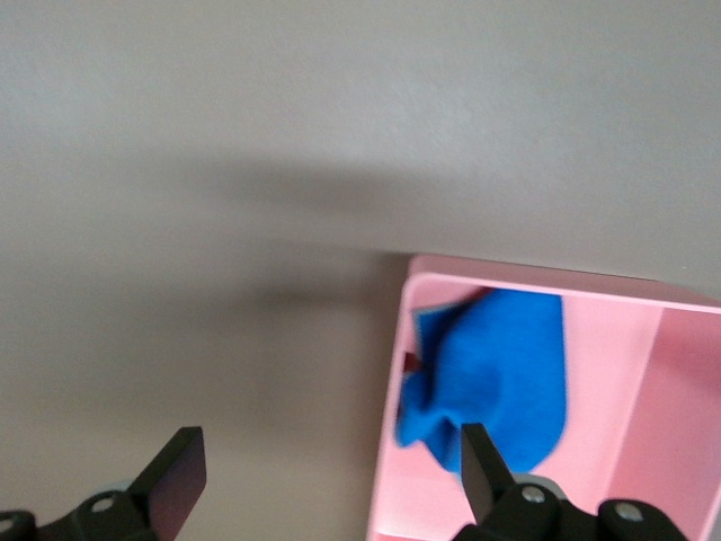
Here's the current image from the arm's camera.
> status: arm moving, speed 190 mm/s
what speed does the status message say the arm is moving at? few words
190 mm/s
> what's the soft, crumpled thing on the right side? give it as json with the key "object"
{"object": "cloth"}
> how far away is the spot at <426, 147> from the camera in this shot
I need it in cm.
It's about 35.3 cm away.
> How far away does the cloth at <496, 372> sit from the point where this was shot, in cm?
Depth: 36.4 cm.
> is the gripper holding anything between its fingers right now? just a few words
no, nothing between them
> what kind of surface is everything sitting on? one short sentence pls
it's a plain, smooth greyish-beige surface.
